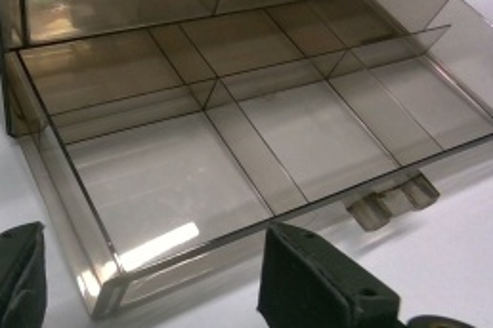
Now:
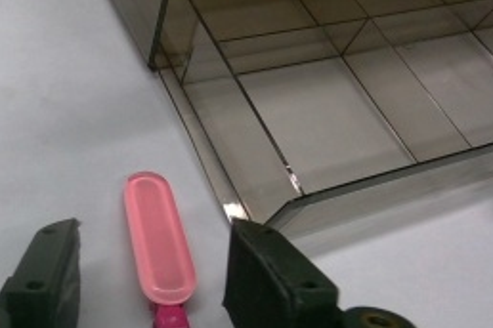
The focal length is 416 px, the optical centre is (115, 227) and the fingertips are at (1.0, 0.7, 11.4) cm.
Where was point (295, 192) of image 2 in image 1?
[113, 272]
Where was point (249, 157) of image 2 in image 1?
[91, 228]
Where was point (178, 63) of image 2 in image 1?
[36, 130]
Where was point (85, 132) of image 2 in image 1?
out of view
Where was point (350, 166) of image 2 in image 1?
[210, 222]
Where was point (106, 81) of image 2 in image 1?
out of view
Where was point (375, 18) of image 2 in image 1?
[224, 77]
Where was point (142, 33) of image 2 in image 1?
out of view
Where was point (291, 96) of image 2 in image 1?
[154, 153]
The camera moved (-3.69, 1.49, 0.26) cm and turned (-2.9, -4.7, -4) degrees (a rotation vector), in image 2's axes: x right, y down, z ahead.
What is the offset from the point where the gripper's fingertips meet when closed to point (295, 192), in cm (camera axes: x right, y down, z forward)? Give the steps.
Same point in image 1: (113, 272)
Lens distortion: small
Without the rotation = (113, 272) rotated by (2.9, 4.7, 4) degrees = (145, 252)
Disparity in x = 145 - 295 = -150 px
Pixels from centre = 145 - 115 = 30 px
Depth = (focal length * move right - pixels from centre * move ahead) / disparity = (416 * (-3.69) - 30 * 0.26) / (-150) = (-1535.04 - 7.8) / (-150) = -1542.84 / (-150) = 10.3 cm
Right of the camera = (x - centre x) * depth / focal length = (295 - 115) * 10.3 / 416 = 4.5 cm
Down from the camera = (y - centre y) * depth / focal length = (192 - 227) * 10.3 / 416 = -0.9 cm
Offset = (right, down, depth) - fingertips = (4.5, -0.9, 10.3) - (1.0, 0.7, 11.4) = (3.5, -1.6, -1.1) cm
Between the fingers? no
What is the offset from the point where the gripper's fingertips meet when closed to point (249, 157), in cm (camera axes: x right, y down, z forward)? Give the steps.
Same point in image 1: (91, 228)
Lens distortion: small
Without the rotation = (91, 228) rotated by (2.9, 4.7, 4) degrees = (126, 206)
Disparity in x = 126 - 249 = -123 px
Pixels from centre = 126 - 115 = 11 px
Depth = (focal length * move right - pixels from centre * move ahead) / disparity = (416 * (-3.69) - 11 * 0.26) / (-123) = (-1535.04 - 2.86) / (-123) = -1537.9 / (-123) = 12.5 cm
Right of the camera = (x - centre x) * depth / focal length = (249 - 115) * 12.5 / 416 = 4.0 cm
Down from the camera = (y - centre y) * depth / focal length = (157 - 227) * 12.5 / 416 = -2.1 cm
Offset = (right, down, depth) - fingertips = (4.0, -2.1, 12.5) - (1.0, 0.7, 11.4) = (3.0, -2.8, 1.1) cm
Between the fingers? no
